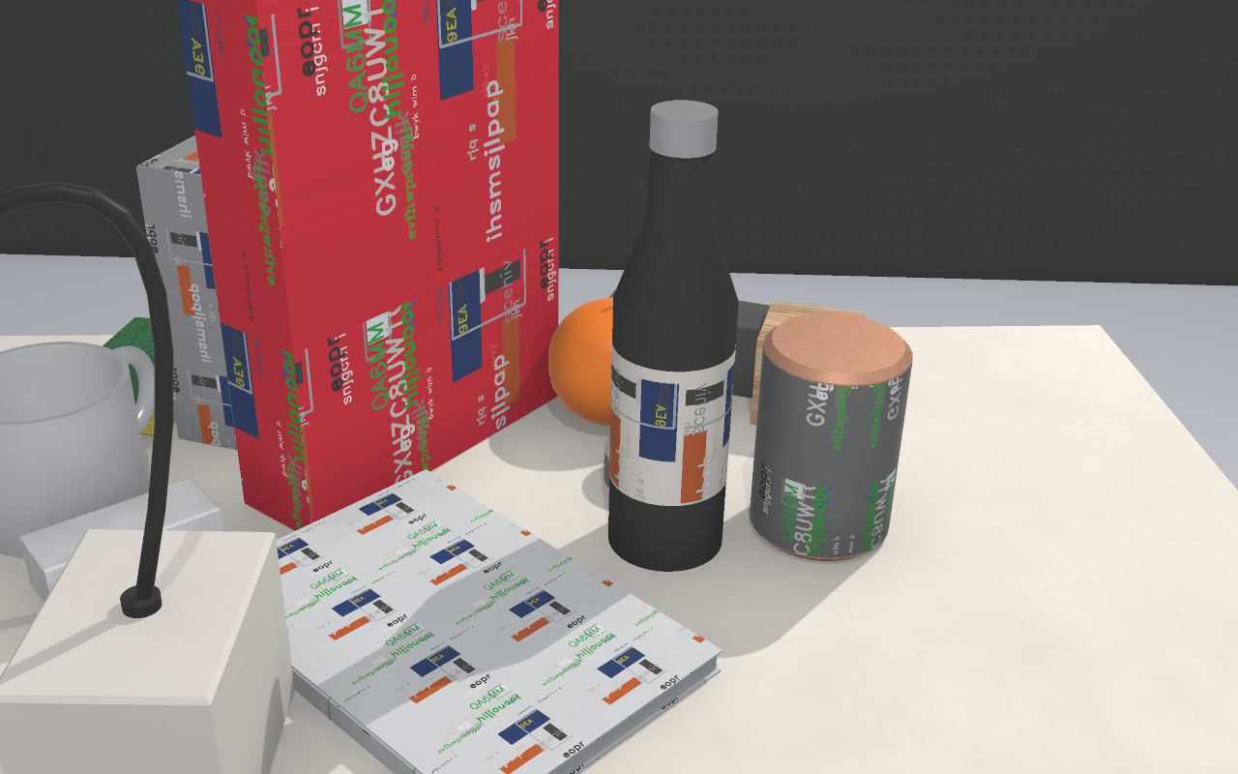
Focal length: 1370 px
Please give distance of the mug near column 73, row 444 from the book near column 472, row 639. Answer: 223 mm.
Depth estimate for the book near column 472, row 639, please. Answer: 625 mm.
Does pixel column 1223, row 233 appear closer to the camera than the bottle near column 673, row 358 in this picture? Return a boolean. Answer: False
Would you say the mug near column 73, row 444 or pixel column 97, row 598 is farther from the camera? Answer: The mug near column 73, row 444.
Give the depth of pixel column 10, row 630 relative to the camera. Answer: 643 mm.
